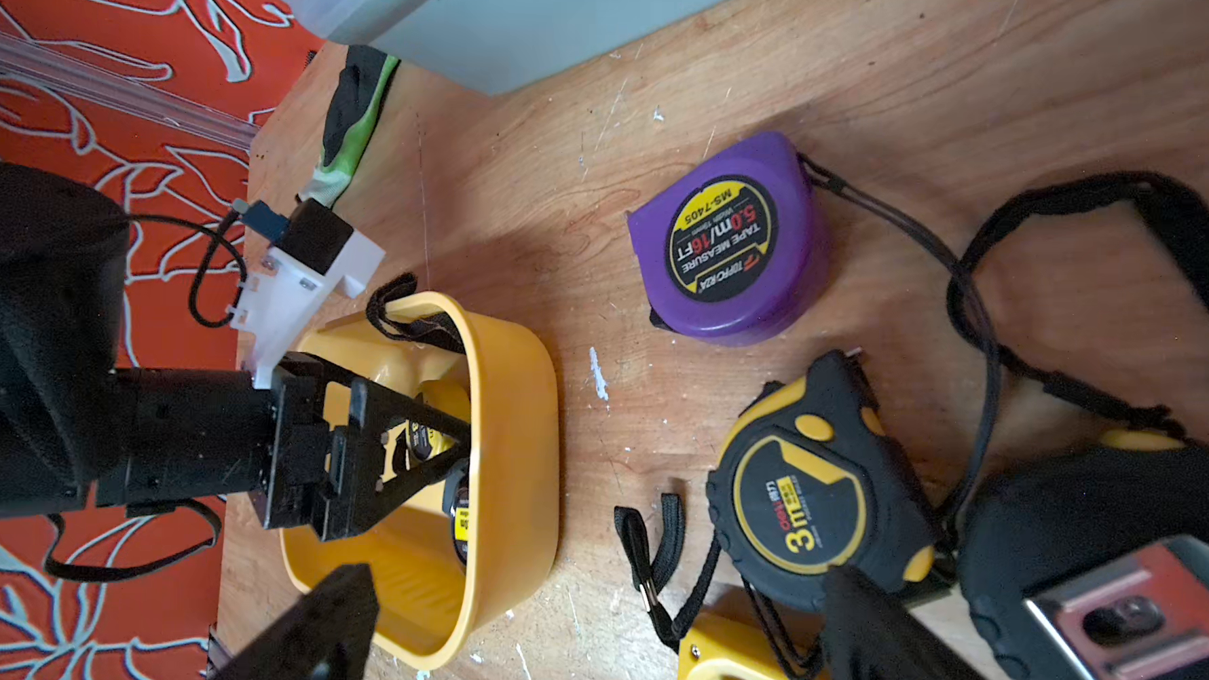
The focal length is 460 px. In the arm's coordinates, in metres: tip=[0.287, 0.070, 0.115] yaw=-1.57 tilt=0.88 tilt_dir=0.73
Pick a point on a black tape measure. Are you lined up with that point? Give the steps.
Black tape measure: pixel (815, 489)
Where the gripper would land, going straight down: (742, 527)
Error right in the image ~ 0.023 m
Error up in the image ~ 0.014 m
Image right, in the arm's axes = (cos(yaw), sin(yaw)) = (cos(-1.57), sin(-1.57)) = (0.001, -1.000)
Image up, in the arm's axes = (-sin(yaw), cos(yaw)) = (1.000, 0.001)
Move = error right * image right + error up * image up = 0.023 * (0.001, -1.000) + 0.014 * (1.000, 0.001) = (0.014, -0.023) m
Goal = tip + move = (0.287, 0.070) + (0.014, -0.023) = (0.301, 0.047) m
Distance to move = sqrt(0.014**2 + (-0.023)**2) = 0.027 m
Lined up (within 0.02 m)? 0.027 >= 0.02, so no
